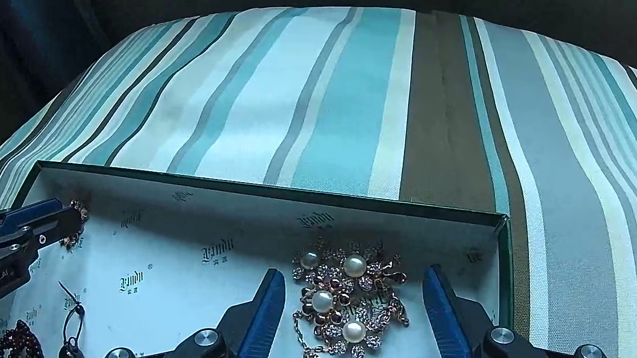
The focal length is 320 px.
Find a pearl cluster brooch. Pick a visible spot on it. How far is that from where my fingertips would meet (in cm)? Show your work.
Where the fingertips would meet: pixel (355, 284), depth ≈ 12.9 cm
Pearl cluster brooch: pixel (349, 299), depth ≈ 12.4 cm
Forward = object depth − fingertip depth = 12.4 − 12.9 = -0.5 cm
Right of the fingertips ≈ -0.3 cm
Down from the fingertips ≈ 0.5 cm
Total distance = √(forward² + right² + down²) = √((-0.5)² + (-0.3)² + 0.5²) = 0.8 cm
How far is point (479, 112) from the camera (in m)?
0.211
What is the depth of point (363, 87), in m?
0.220
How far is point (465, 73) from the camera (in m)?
0.240
